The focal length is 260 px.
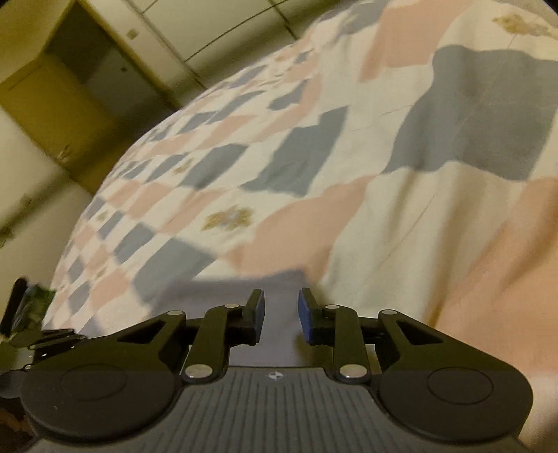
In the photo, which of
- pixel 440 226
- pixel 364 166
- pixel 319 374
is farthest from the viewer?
pixel 364 166

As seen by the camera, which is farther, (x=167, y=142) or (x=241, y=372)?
(x=167, y=142)

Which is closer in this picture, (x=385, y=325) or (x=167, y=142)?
(x=385, y=325)

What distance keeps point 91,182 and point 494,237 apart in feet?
8.638

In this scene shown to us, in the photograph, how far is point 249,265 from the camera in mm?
287

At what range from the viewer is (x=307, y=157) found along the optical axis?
0.333 meters

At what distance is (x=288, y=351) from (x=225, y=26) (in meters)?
2.139

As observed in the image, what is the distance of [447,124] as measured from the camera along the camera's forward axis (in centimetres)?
14.8

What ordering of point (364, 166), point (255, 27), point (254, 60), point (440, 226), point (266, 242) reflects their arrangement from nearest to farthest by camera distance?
point (440, 226)
point (364, 166)
point (266, 242)
point (255, 27)
point (254, 60)

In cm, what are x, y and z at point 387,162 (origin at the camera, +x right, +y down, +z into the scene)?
(9.2, -6.0, 19.2)

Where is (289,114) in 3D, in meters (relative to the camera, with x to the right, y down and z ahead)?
(0.027, -0.217, 0.429)

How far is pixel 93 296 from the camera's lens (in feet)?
1.617

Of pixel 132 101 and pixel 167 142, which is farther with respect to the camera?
pixel 132 101

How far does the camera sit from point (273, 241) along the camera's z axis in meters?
0.288

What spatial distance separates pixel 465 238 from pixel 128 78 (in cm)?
365.6

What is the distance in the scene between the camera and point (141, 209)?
0.608m

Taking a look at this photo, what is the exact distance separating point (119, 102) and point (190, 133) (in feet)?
10.173

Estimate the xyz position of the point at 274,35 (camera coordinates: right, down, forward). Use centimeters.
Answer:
(0.0, -149.3, 151.8)

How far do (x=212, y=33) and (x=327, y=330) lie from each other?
7.202ft

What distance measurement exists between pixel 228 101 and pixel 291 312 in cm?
72.3

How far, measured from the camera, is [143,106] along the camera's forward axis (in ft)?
9.324

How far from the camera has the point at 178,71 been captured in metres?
1.788

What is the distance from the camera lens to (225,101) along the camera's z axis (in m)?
0.741
